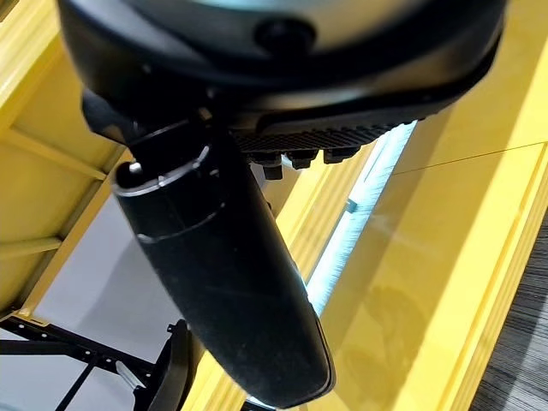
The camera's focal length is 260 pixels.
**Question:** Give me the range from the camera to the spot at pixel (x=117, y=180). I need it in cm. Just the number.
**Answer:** 6.3

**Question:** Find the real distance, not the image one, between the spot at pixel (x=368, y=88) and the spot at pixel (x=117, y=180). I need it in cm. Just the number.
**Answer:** 6.1

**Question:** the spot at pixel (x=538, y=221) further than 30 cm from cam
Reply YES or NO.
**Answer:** YES

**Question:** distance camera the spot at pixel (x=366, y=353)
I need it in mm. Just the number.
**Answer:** 611

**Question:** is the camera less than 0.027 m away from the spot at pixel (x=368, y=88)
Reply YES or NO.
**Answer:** NO

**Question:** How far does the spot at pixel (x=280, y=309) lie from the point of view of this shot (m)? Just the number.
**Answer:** 0.078

